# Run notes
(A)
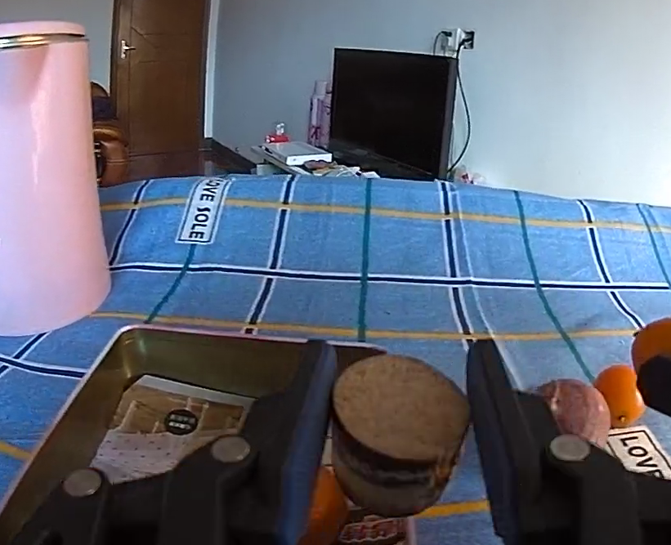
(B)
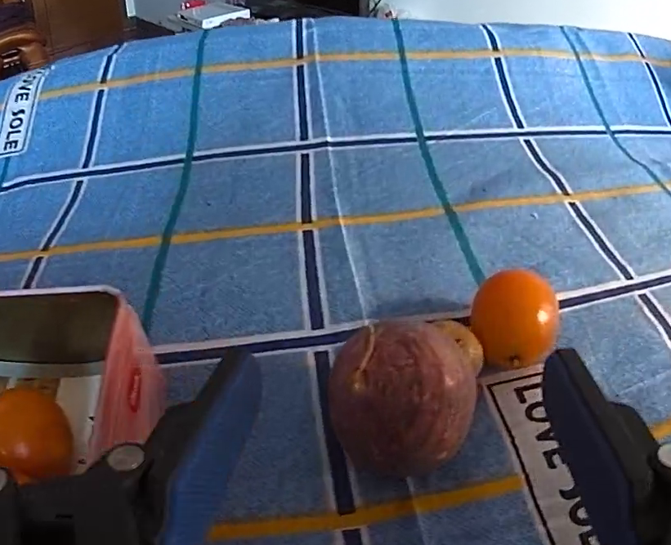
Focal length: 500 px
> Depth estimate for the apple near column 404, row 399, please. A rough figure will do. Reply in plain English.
13 centimeters.
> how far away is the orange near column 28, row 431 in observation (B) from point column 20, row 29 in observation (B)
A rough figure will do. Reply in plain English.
About 338 centimeters apart.
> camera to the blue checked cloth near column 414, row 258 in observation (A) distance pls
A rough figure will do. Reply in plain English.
44 centimeters from the camera.
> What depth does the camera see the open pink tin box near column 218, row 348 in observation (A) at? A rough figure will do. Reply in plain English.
Close to 26 centimeters.
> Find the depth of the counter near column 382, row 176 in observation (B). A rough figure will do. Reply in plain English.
That's 30 centimeters.
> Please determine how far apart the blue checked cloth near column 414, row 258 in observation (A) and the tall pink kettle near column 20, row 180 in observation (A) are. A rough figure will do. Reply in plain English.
I'd say 33 centimeters.
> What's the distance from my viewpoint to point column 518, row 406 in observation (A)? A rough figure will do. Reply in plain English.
Point column 518, row 406 in observation (A) sits about 9 centimeters away.
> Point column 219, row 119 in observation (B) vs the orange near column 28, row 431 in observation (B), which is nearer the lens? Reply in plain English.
The orange near column 28, row 431 in observation (B).
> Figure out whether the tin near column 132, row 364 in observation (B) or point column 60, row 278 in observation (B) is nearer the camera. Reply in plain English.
The tin near column 132, row 364 in observation (B) is closer to the camera.
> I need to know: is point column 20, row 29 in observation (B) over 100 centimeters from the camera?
yep
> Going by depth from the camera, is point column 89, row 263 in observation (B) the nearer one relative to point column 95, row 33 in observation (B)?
yep
